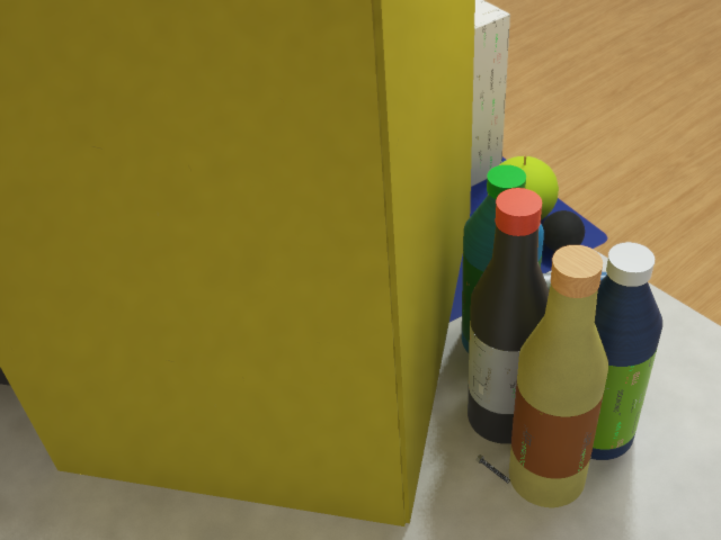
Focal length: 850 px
how far past the point at (359, 494) is the ball at (562, 230), depth-wise Answer: Around 201 millimetres.
What's the depth of the point at (116, 401) in this frame? Answer: Around 615 millimetres.
Estimate depth: the point at (121, 351). Answer: Around 571 millimetres.
